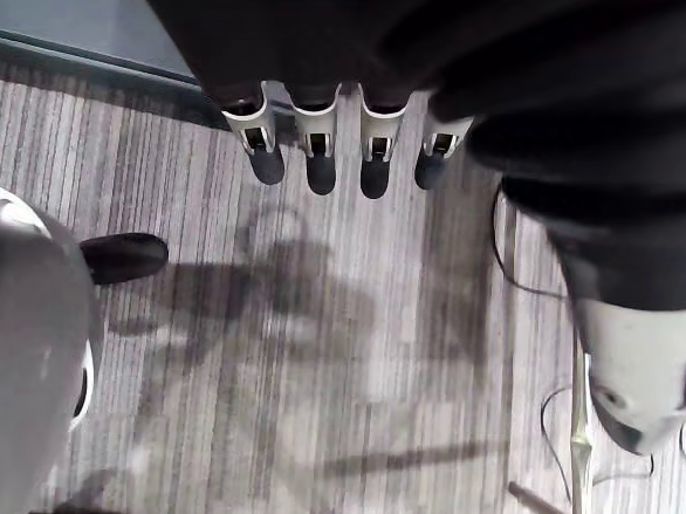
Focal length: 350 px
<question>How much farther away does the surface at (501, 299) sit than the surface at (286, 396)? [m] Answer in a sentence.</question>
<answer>Measured from the camera, the surface at (501, 299) sits behind the surface at (286, 396) by 0.151 m.</answer>
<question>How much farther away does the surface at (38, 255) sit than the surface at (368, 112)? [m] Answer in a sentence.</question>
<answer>Measured from the camera, the surface at (38, 255) sits behind the surface at (368, 112) by 0.083 m.</answer>
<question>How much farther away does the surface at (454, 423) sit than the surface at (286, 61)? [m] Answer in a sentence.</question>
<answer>Measured from the camera, the surface at (454, 423) sits behind the surface at (286, 61) by 0.643 m.</answer>
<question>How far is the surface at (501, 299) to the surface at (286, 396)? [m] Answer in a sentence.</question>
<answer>The estimated distance from the surface at (286, 396) to the surface at (501, 299) is 0.500 m.</answer>
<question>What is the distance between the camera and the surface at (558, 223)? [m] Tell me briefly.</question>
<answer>The depth at the surface at (558, 223) is 0.078 m.</answer>
